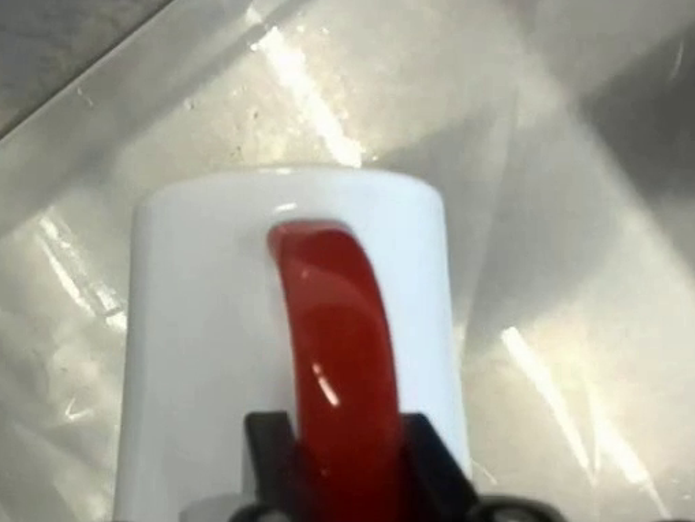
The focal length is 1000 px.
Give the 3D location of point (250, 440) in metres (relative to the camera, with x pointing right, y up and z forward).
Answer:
(-0.015, -0.028, 0.155)

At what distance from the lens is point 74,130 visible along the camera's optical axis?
42.7 centimetres

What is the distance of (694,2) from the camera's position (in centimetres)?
40.4

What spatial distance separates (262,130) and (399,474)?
283 millimetres

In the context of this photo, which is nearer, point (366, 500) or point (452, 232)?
point (366, 500)

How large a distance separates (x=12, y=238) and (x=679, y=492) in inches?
11.63

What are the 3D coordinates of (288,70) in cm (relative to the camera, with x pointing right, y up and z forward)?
(-2.5, 7.7, 41.8)

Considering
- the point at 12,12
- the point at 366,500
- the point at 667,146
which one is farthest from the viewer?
the point at 667,146

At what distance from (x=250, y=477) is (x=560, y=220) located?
285mm

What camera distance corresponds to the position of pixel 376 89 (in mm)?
416

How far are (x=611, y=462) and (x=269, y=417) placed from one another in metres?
0.288

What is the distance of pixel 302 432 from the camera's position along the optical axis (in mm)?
151

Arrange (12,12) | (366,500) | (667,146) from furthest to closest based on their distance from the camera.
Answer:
(667,146)
(12,12)
(366,500)

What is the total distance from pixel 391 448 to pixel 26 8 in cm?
23.3

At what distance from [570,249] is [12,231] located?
0.765 ft

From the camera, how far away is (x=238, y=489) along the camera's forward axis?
0.186 metres

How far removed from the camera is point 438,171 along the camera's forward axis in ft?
1.369

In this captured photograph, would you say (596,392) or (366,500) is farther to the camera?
(596,392)

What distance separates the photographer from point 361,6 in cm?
41.4

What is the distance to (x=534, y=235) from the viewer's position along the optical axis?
0.416 metres

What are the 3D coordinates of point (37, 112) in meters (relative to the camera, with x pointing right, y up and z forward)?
(-0.134, 0.065, 0.426)

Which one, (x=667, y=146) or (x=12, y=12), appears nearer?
(x=12, y=12)

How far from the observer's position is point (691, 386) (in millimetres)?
415
